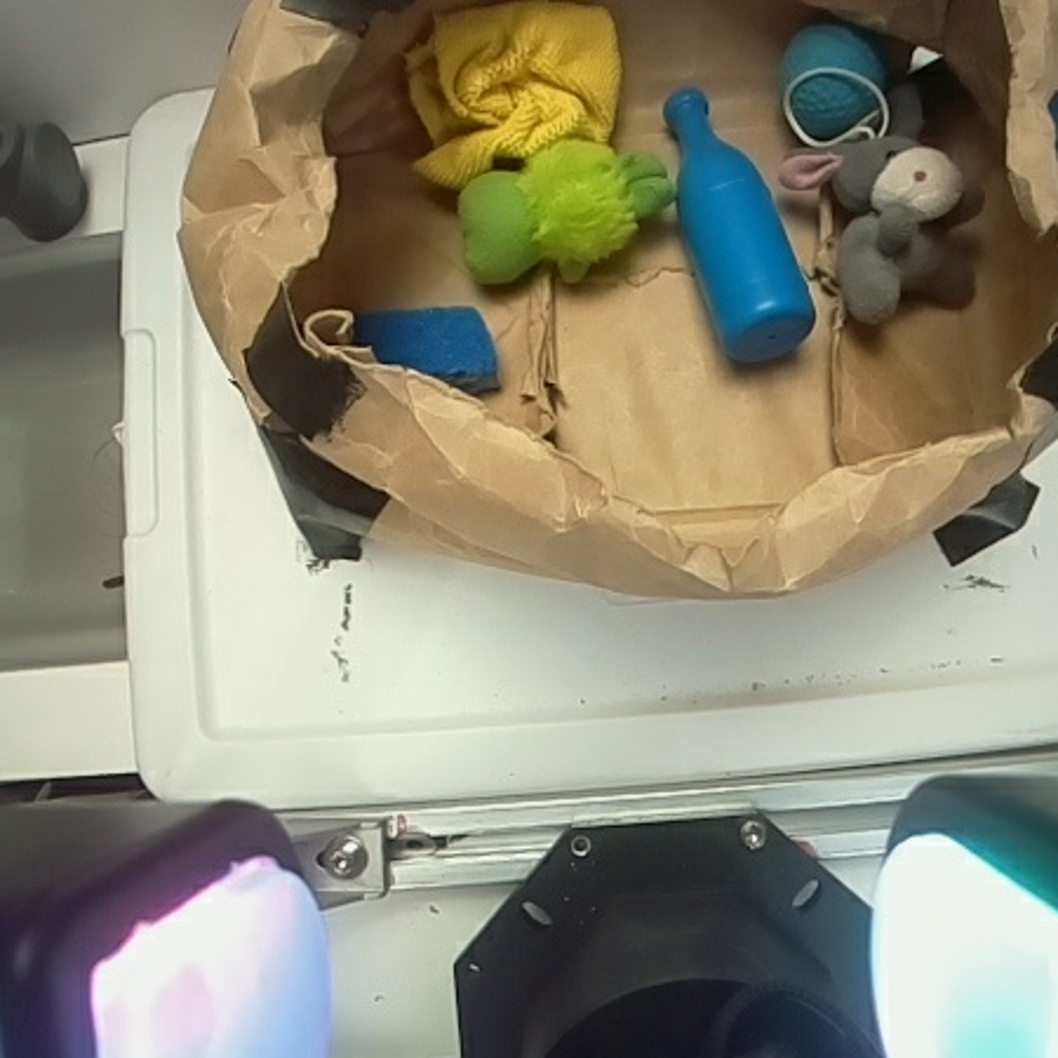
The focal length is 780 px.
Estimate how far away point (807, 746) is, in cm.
27.7
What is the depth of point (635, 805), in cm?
28.2
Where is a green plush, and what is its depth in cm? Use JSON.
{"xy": [558, 212], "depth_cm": 25.9}
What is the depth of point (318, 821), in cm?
28.2
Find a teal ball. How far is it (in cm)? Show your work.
Pixel: (833, 69)
Opposite edges: (782, 93), (888, 71)
Size in pixels = √((888 - 782)² + (93 - 71)²) = 108 px
Actual size ≈ 3.7 cm
Distance = focal length × actual size / size in pixels = 780 × 3.7 / 108 = 26.7 cm
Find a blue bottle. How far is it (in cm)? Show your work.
Pixel: (737, 222)
Opposite edges: (685, 240), (776, 210)
Size in pixels = √((776 - 685)² + (240 - 210)²) = 96 px
Actual size ≈ 3.3 cm
Distance = focal length × actual size / size in pixels = 780 × 3.3 / 96 = 26.8 cm
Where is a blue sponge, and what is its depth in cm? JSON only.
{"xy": [433, 349], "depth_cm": 27.0}
